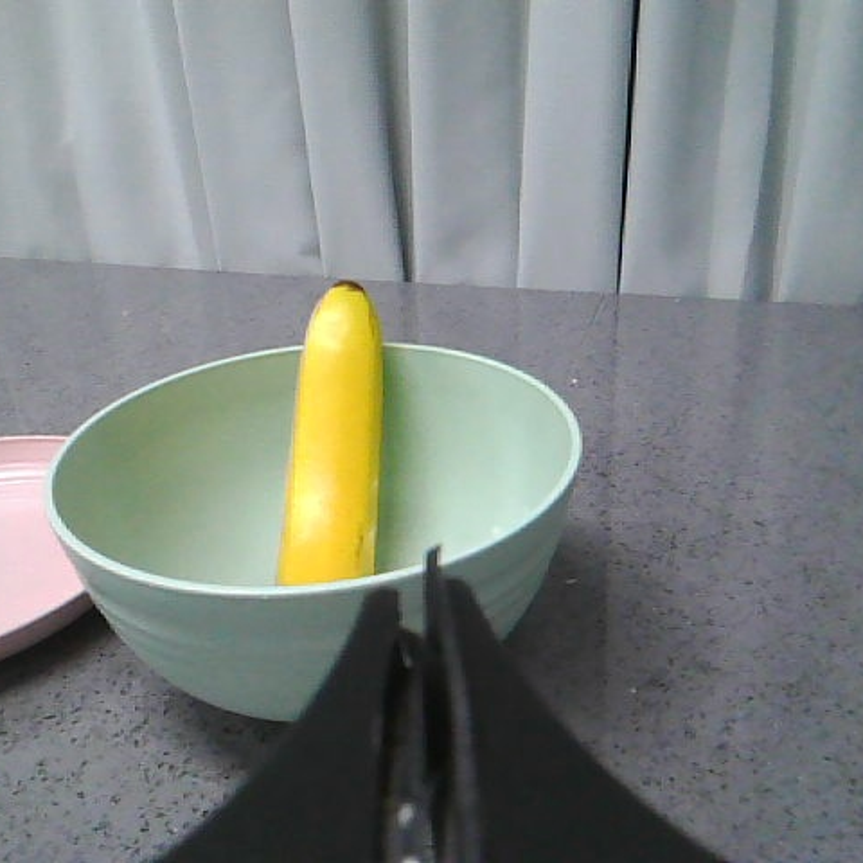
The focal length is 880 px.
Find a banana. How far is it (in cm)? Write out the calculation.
Location: (338, 421)
Edge pixels: (293, 431), (379, 437)
Apparent size = sqrt((379 - 293)^2 + (437 - 431)^2) = 86 px
True size: about 3.8 cm
Depth = focal length * true size / apparent size = 880 * 3.8 / 86 = 38.9 cm
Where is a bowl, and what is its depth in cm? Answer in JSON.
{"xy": [166, 486], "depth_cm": 39.2}
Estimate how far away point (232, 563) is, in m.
0.399
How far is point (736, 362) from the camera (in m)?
0.636
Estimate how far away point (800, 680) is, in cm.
34.6
